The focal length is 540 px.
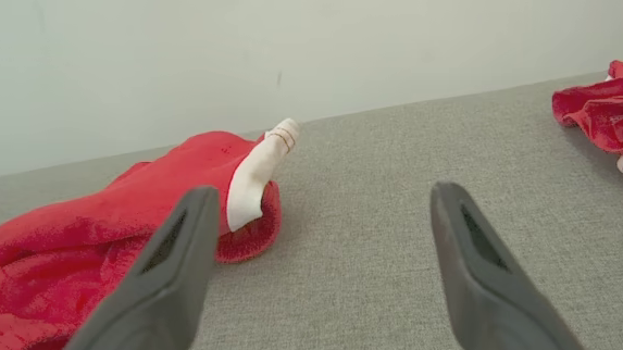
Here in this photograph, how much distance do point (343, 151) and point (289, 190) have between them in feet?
0.21

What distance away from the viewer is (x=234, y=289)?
0.951 feet

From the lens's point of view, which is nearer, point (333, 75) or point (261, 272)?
point (261, 272)

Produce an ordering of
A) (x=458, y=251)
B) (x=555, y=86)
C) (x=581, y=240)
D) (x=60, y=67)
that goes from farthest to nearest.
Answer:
(x=60, y=67) → (x=555, y=86) → (x=581, y=240) → (x=458, y=251)

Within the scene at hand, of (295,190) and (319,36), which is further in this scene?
(319,36)

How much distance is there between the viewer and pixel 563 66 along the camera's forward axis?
0.61 meters

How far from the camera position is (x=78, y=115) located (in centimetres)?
72.5

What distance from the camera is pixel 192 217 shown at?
100 mm

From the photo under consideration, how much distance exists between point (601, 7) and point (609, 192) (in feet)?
1.26

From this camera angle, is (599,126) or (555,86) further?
(555,86)

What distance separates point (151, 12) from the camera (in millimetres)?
650

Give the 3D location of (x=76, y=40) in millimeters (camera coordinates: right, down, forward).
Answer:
(-291, -167, 678)

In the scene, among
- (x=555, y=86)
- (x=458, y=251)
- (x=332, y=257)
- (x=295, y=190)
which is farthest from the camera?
(x=555, y=86)

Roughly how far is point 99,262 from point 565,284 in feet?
0.80

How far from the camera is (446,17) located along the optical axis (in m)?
0.61

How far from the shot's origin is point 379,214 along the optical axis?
12.64 inches

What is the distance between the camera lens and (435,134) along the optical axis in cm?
40.6

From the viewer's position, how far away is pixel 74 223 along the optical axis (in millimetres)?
289

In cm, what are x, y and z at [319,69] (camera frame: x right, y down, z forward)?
(0.9, -13.0, 65.4)

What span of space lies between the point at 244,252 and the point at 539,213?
169 mm

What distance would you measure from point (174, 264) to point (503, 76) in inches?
23.96

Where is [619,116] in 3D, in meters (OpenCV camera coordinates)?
(0.183, -0.035, 0.305)

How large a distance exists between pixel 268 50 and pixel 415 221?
405mm
